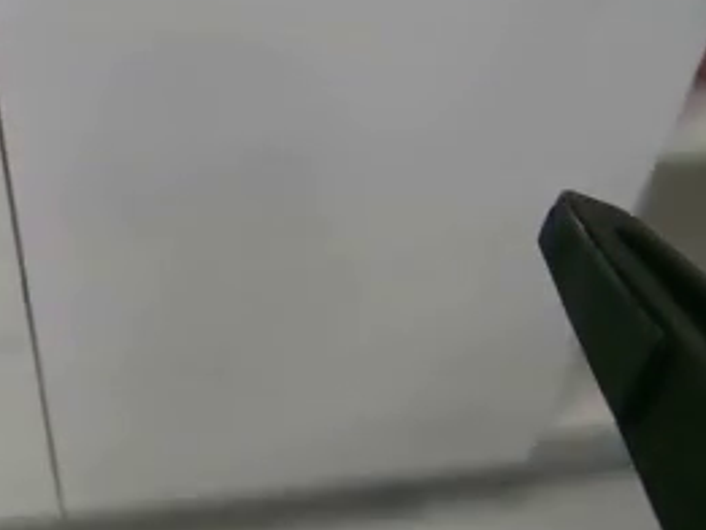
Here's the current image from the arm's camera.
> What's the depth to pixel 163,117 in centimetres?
It's roughly 44.1 centimetres from the lens.
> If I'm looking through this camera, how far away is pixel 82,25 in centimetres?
About 39.8 centimetres from the camera.
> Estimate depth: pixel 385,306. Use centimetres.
Its depth is about 57.5 centimetres.
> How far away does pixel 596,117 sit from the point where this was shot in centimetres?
The depth is 53.0 centimetres.
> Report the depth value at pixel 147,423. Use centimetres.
The camera is 58.1 centimetres from pixel 147,423.
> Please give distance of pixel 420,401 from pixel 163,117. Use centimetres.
Looks like 30.4 centimetres.
